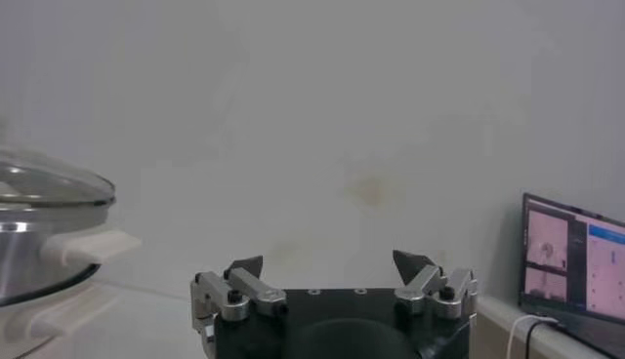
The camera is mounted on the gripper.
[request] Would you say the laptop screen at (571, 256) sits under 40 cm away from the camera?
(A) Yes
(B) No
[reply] B
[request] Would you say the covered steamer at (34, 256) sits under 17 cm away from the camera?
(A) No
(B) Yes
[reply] A
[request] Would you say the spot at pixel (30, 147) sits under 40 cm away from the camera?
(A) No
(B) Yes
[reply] A
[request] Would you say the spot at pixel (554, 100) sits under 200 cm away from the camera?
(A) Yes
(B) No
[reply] A
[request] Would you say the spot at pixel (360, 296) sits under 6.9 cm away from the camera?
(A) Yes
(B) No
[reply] B
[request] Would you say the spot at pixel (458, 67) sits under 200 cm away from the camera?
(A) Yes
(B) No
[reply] A
